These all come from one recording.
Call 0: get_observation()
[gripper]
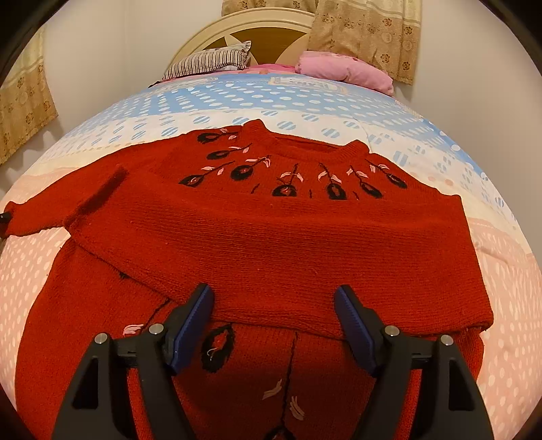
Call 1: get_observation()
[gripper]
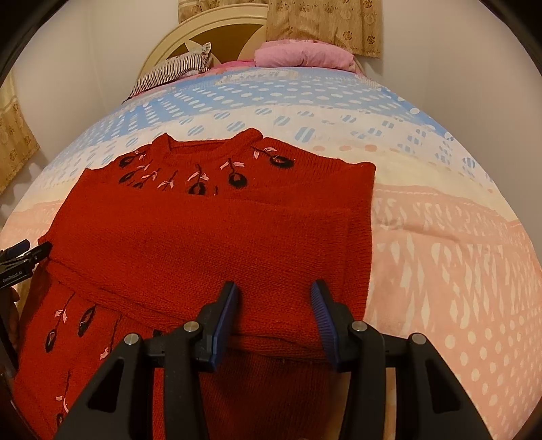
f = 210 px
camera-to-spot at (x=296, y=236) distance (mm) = 131
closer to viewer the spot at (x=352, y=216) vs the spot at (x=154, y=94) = spot at (x=352, y=216)
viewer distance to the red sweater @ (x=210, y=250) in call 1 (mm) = 127
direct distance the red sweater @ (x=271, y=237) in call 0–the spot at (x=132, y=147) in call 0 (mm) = 266
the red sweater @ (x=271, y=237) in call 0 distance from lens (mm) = 130
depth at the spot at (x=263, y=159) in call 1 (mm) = 213
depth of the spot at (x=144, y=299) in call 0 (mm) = 103
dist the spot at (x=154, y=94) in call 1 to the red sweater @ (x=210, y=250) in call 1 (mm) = 1138
